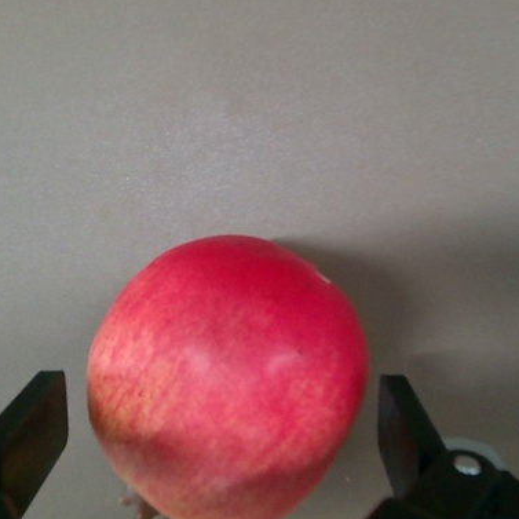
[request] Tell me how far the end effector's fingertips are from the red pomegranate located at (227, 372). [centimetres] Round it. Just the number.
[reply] 5
